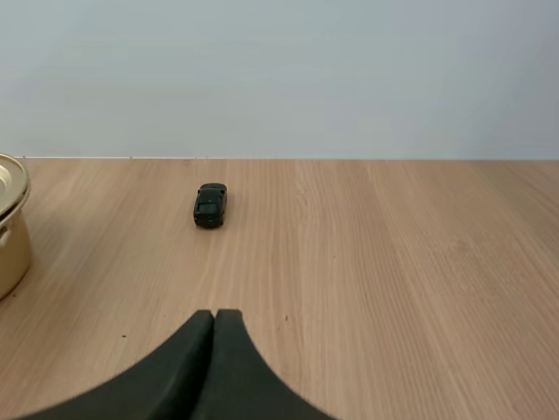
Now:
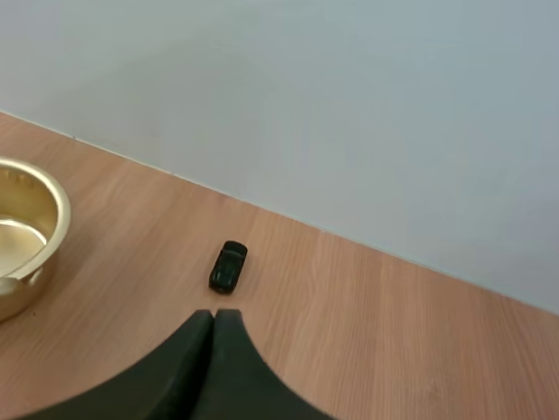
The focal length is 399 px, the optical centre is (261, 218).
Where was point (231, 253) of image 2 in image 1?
[209, 189]
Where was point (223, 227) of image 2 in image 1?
[195, 181]
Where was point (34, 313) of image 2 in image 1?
[13, 295]
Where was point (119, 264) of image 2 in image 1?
[96, 235]
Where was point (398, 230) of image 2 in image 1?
[368, 128]
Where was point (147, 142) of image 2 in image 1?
[96, 131]
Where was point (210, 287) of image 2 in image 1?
[198, 224]
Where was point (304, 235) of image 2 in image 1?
[279, 167]
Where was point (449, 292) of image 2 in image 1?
[441, 170]
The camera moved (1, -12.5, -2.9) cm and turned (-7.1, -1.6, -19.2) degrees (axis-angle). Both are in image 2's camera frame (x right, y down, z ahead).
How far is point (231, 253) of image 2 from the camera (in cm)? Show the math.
In image 1: (209, 189)
Lens distortion: small
Corrected for the turn = (209, 189) rotated by (7.1, 1.6, 19.2) degrees = (240, 126)
Shift in y = 126 - 253 = -127 px
Pixels from centre = 126 - 218 = -92 px
Depth = (focal length * move down - pixels from centre * move ahead) / shift = (399 * (-12.5) - (-92) * (-2.9)) / (-127) = (-4987.5 - 266.8) / (-127) = -5254.3 / (-127) = 41.4 cm
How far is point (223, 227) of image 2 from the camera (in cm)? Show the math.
In image 1: (195, 181)
Lens distortion: small
Corrected for the turn = (195, 181) rotated by (7.1, 1.6, 19.2) degrees = (229, 113)
Shift in y = 113 - 227 = -114 px
Pixels from centre = 113 - 218 = -105 px
Depth = (focal length * move down - pixels from centre * move ahead) / shift = (399 * (-12.5) - (-105) * (-2.9)) / (-114) = (-4987.5 - 304.5) / (-114) = -5292 / (-114) = 46.4 cm
